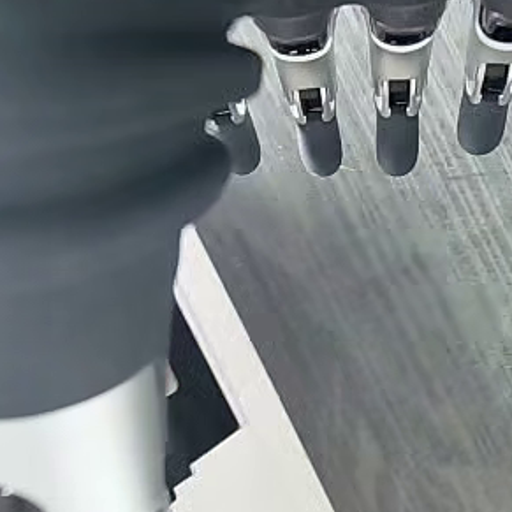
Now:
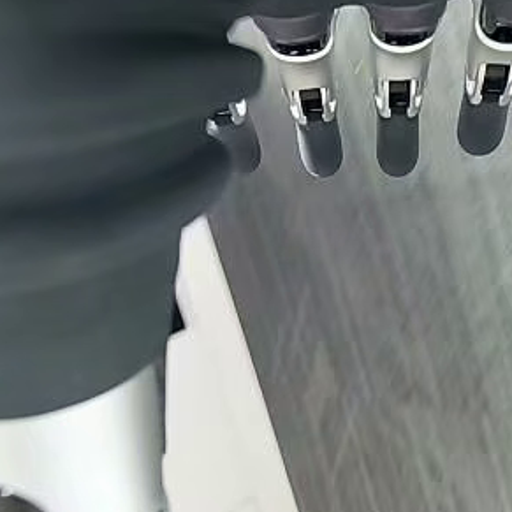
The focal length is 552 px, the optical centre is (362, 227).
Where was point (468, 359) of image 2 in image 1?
[493, 412]
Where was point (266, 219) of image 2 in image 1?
[290, 309]
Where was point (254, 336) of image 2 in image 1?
[300, 423]
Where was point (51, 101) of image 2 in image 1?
on the gripper
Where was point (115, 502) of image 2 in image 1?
on the gripper
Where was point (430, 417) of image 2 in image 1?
[473, 475]
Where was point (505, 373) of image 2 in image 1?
out of view
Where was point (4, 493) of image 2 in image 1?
on the gripper
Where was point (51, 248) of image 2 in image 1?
on the gripper
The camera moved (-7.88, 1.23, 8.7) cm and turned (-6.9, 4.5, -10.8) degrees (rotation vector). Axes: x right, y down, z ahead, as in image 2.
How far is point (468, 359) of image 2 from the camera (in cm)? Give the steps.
In image 1: (493, 412)
Lens distortion: small
With the camera's turn undone = (493, 412) rotated by (6.9, -4.5, 10.8) degrees = (416, 355)
Shift in x = 416 - 468 = -52 px
Pixels from centre = 416 - 362 = 54 px
Depth = (focal length * move right - pixels from centre * move ahead) / shift = (552 * (-7.88) - 54 * 8.7) / (-52) = (-4349.76 - 469.8) / (-52) = -4819.56 / (-52) = 92.7 cm
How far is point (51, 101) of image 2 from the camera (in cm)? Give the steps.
In image 1: it moves with the camera, so can't triangulate
Depth by eye: about 4.5 cm
